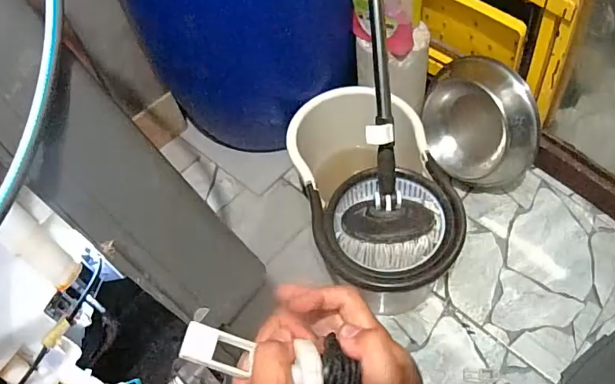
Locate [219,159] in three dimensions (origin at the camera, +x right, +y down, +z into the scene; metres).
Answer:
(-0.220, -0.082, 1.197)

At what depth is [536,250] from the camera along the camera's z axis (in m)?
0.966

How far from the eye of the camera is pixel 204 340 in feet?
1.052

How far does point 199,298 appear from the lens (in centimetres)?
45.2

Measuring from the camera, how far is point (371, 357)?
0.318 meters

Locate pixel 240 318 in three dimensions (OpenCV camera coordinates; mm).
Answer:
(-69, 130, 486)

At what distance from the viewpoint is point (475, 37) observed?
94.7 centimetres

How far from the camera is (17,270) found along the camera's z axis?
442 millimetres

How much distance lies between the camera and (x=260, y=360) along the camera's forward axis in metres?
0.317

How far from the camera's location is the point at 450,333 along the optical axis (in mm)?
887

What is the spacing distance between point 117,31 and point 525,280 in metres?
1.032

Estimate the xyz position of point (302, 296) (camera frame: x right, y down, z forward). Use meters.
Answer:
(-0.004, 0.080, 0.364)

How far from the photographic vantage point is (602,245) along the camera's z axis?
0.953m
